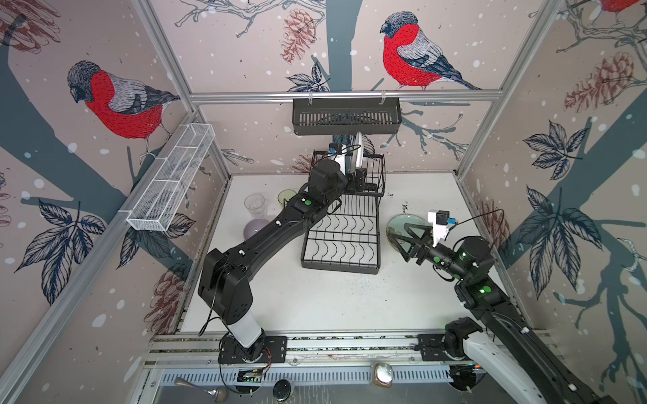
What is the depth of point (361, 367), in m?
0.72
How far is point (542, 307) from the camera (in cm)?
81.2
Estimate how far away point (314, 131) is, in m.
0.93
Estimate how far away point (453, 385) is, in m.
0.69
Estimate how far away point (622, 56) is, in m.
0.55
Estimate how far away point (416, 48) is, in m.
0.85
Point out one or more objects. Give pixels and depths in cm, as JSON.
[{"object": "clear glass tumbler", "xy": [254, 203], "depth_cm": 108.1}, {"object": "metal spoon", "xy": [219, 394], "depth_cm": 66.9}, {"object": "aluminium mounting rail", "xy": [304, 348], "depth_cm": 76.3}, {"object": "horizontal aluminium frame bar", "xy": [298, 95], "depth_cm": 93.9}, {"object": "white wire mesh shelf", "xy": [159, 201], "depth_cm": 73.0}, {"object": "small metal cup", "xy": [383, 377], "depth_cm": 61.3}]
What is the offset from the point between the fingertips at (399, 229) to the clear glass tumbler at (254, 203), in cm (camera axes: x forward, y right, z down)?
37.5, -53.2, -6.0
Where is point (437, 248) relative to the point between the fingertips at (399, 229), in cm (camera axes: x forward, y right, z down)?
-7.4, 7.7, 4.0
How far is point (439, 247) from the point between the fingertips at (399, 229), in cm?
11.8
